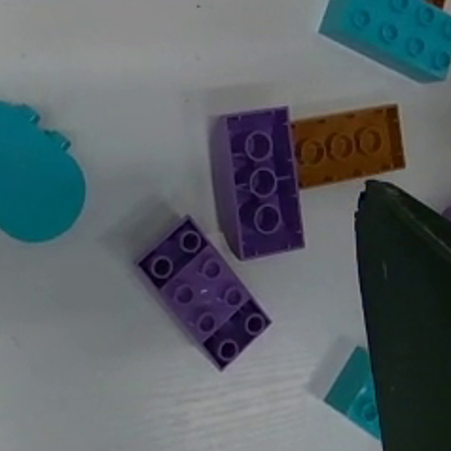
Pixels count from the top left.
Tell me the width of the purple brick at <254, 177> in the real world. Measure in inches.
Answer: 1.4in
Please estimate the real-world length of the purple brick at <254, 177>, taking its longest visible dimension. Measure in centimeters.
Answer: 6.2cm
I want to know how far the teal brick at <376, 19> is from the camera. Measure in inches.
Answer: 13.6in
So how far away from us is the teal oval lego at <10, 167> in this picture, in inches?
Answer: 11.0in
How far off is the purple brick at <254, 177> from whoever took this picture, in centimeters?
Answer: 32.9cm
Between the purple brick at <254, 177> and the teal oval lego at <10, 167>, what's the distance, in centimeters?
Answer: 11.0cm
